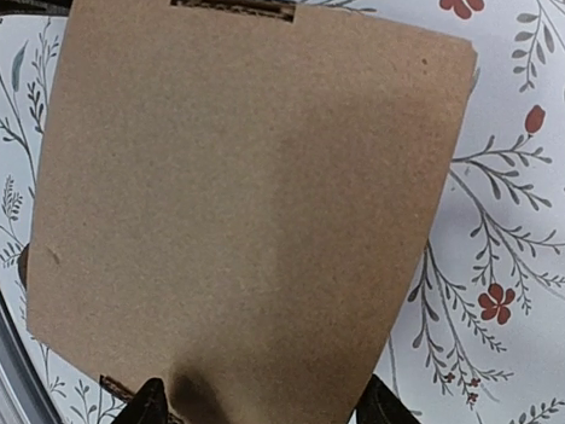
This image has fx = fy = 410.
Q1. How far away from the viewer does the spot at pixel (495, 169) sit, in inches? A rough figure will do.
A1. 5

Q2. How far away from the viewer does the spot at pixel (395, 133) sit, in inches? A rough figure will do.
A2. 3

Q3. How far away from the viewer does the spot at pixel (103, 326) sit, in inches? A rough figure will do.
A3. 4

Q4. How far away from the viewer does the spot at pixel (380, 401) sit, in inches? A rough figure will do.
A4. 3

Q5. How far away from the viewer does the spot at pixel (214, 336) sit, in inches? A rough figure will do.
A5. 4

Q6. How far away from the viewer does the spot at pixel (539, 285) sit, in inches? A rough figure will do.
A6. 5

